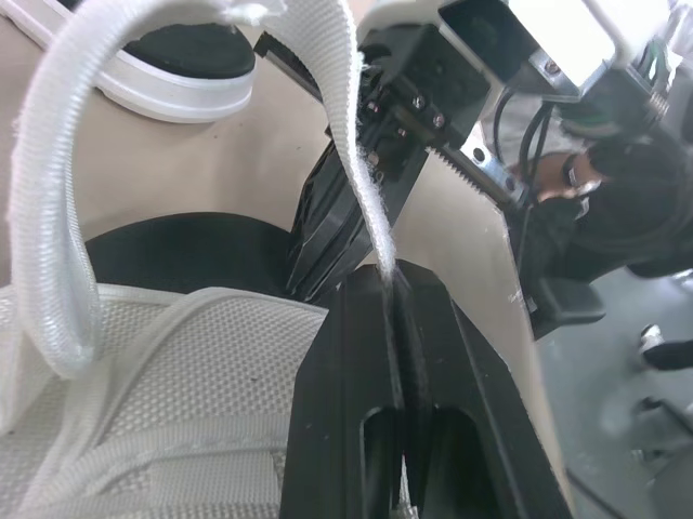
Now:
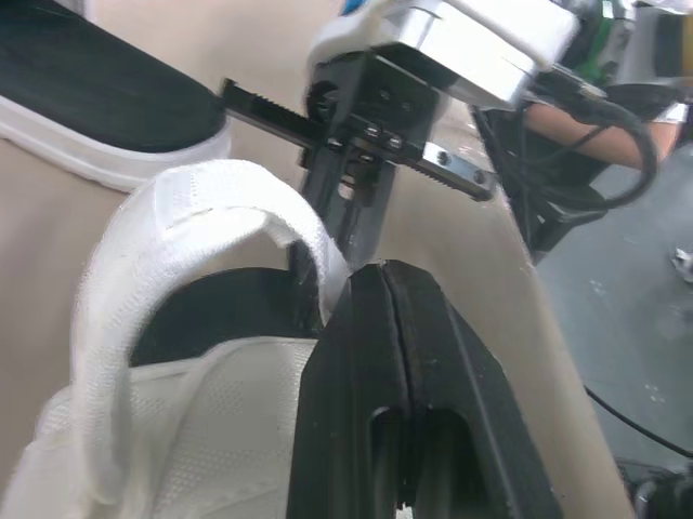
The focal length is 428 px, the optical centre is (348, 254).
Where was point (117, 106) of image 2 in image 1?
hidden
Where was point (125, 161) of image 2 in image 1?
[139, 74]
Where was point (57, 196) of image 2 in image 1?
hidden
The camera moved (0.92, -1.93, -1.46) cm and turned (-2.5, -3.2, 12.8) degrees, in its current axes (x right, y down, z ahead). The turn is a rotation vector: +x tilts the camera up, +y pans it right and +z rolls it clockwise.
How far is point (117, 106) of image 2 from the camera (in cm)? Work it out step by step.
In image 1: hidden, so can't triangulate
Depth by eye ≈ 19.5 cm
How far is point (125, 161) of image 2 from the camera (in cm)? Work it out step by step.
In image 1: (139, 74)
Lens distortion: small
Corrected for the turn = (139, 74) rotated by (2.5, 3.2, -12.8) degrees = (129, 105)
Disparity in y = 105 − 161 = -56 px
Pixels from centre = 105 − 254 = -149 px
Depth = (focal length × move down − pixels from centre × move ahead) ÷ disparity = (428 × (-1.93) − (-149) × (-1.46)) ÷ (-56) = (-826.04 − 217.54) ÷ (-56) = -1043.58 ÷ (-56) = 18.6 cm
